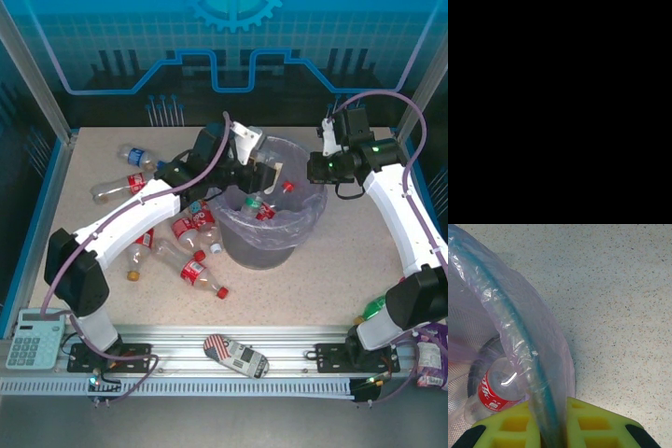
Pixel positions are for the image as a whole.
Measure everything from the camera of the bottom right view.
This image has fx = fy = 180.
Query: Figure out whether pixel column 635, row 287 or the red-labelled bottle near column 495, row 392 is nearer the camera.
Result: red-labelled bottle near column 495, row 392
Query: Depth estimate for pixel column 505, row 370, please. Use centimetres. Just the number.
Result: 22.2
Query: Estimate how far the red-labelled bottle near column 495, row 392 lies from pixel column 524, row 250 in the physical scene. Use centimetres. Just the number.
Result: 30.4
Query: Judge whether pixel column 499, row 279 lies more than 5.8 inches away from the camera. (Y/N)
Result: N
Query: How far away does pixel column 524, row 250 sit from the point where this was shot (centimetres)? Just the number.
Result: 38.8
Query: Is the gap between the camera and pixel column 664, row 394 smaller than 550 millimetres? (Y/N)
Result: Y
